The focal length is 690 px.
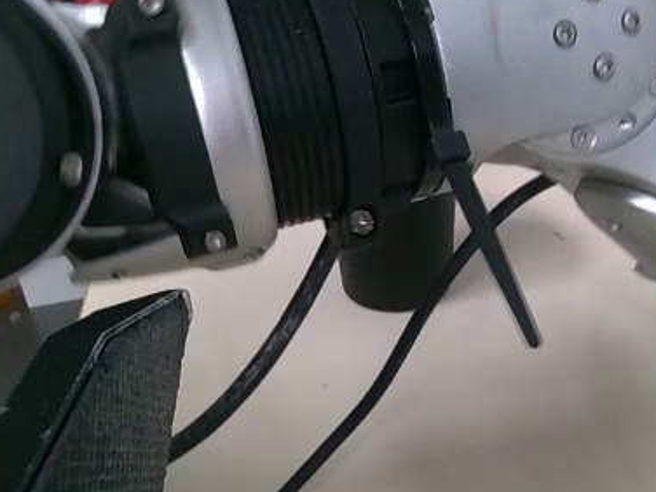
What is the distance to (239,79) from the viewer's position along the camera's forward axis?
13.6cm

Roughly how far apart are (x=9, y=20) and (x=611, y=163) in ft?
0.432

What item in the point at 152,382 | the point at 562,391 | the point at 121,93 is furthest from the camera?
the point at 562,391

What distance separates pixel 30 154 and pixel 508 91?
96 millimetres

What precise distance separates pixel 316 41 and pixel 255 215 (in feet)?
0.124

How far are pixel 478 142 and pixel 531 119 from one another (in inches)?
0.52

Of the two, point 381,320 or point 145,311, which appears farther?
point 381,320

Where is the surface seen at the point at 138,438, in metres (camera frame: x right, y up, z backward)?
(-0.022, -0.022, -0.080)

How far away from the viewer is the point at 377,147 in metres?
0.147

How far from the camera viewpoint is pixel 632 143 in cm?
16.5

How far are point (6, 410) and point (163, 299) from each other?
0.031 meters

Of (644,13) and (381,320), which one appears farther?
(381,320)

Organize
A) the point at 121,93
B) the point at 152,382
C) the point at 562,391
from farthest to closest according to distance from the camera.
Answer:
the point at 562,391 → the point at 121,93 → the point at 152,382

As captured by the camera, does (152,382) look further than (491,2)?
No

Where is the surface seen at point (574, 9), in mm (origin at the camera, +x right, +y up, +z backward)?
(54, 52, -150)

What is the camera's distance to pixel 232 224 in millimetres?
145

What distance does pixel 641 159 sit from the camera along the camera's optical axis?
16.5 cm

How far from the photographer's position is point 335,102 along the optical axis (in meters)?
0.142

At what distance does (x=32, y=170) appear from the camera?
11.8 cm

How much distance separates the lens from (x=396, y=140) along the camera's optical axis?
150mm

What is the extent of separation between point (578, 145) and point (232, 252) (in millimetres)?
85

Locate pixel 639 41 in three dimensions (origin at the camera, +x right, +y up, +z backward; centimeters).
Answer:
(7.1, 4.7, -15.5)

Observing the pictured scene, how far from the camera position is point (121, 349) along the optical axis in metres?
0.078
